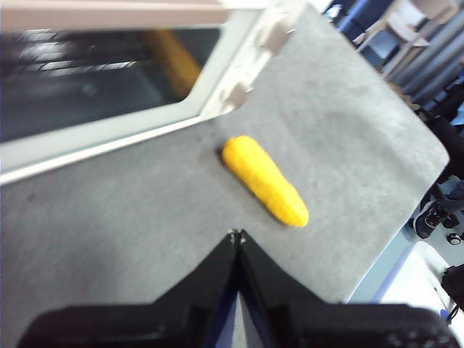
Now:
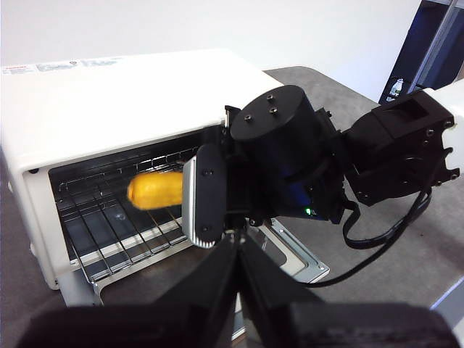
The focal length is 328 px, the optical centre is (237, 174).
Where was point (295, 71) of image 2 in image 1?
out of view
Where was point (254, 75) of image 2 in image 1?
out of view
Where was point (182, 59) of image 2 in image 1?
out of view
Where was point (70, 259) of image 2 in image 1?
out of view
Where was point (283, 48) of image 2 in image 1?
out of view
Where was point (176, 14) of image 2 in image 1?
out of view
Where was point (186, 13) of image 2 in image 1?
out of view
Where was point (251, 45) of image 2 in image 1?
out of view
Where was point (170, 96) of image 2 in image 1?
out of view
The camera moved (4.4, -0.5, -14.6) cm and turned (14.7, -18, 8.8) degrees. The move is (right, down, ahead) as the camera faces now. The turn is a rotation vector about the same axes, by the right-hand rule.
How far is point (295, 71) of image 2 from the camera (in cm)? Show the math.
In image 1: out of view, so can't triangulate
Estimated depth ~ 106.3 cm
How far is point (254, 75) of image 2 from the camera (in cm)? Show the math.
In image 1: out of view, so can't triangulate
Estimated depth ~ 47.8 cm
